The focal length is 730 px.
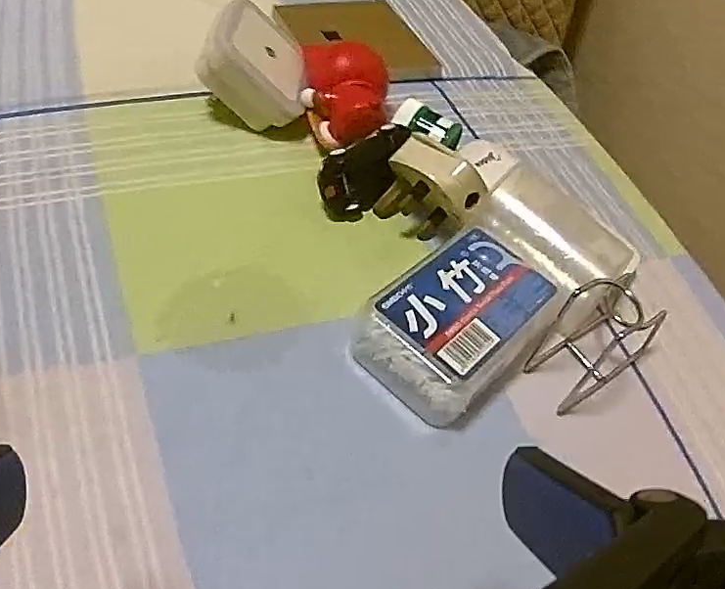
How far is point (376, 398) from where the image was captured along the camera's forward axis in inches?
11.72

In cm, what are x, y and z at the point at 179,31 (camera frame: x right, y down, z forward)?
(-11.6, -17.1, 44.2)

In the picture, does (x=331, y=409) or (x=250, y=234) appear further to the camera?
(x=250, y=234)

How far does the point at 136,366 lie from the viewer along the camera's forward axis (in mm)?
282

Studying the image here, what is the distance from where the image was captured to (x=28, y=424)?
0.831 feet

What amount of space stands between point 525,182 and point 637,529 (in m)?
0.28

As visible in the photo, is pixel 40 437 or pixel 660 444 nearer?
pixel 40 437

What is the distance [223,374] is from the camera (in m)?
0.29

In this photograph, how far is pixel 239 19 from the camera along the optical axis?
14.66 inches

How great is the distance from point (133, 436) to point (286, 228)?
5.21 inches

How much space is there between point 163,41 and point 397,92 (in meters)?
0.15

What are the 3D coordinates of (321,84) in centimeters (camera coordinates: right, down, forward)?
(-2.1, -11.5, 39.1)

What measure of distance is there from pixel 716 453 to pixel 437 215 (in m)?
0.18

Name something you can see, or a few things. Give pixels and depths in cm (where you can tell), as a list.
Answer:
- black toy car (357, 169): 35.3 cm
- wire rack (602, 340)
- white plug adapter (430, 179): 33.5 cm
- blue-labelled clear box (455, 331)
- white square container (254, 62): 36.9 cm

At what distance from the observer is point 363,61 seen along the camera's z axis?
1.287 ft

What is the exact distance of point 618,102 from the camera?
1029 mm

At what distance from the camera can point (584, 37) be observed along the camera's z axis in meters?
1.06

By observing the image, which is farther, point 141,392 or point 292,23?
point 292,23
